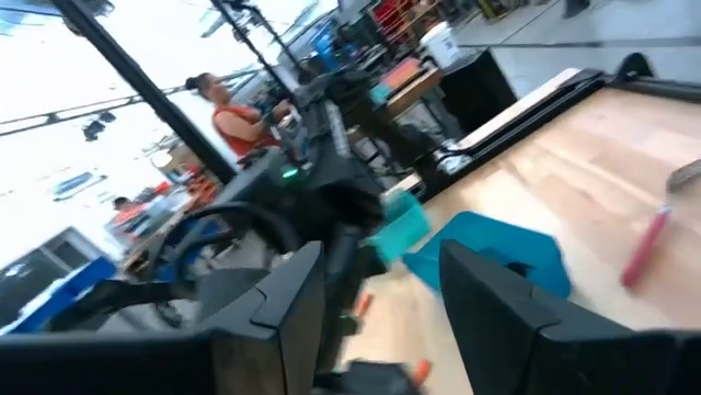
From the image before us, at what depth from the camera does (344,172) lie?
336 mm

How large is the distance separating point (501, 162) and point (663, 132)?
25.8 cm

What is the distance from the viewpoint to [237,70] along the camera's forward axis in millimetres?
4198

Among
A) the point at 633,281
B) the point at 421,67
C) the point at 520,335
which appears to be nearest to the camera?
the point at 520,335

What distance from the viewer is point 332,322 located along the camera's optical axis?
9.30 inches

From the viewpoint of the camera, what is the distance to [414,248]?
67.6cm

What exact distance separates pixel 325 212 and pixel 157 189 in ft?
14.156

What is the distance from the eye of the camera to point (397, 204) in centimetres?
74.1

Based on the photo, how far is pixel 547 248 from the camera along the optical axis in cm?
40.1

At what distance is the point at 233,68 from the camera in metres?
4.193

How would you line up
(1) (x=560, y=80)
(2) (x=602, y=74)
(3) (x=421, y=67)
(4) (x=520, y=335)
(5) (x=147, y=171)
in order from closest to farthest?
(4) (x=520, y=335), (2) (x=602, y=74), (1) (x=560, y=80), (3) (x=421, y=67), (5) (x=147, y=171)

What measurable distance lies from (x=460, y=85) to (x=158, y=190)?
133.46 inches

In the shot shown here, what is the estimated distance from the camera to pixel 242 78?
161.38 inches

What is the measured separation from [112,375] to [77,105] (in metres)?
4.460

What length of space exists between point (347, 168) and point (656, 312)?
1.025 feet

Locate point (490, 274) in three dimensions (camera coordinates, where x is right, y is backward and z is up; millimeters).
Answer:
(31, -77, -17)

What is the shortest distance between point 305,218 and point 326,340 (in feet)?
0.276

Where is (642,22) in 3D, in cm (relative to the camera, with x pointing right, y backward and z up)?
(220.6, -264.1, 129.1)

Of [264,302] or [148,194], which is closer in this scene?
[264,302]

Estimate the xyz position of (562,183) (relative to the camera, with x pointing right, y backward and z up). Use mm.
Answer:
(325, -537, 17)

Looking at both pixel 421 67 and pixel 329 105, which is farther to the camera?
pixel 421 67

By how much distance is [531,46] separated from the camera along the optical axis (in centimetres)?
377.9

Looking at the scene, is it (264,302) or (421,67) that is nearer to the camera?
(264,302)
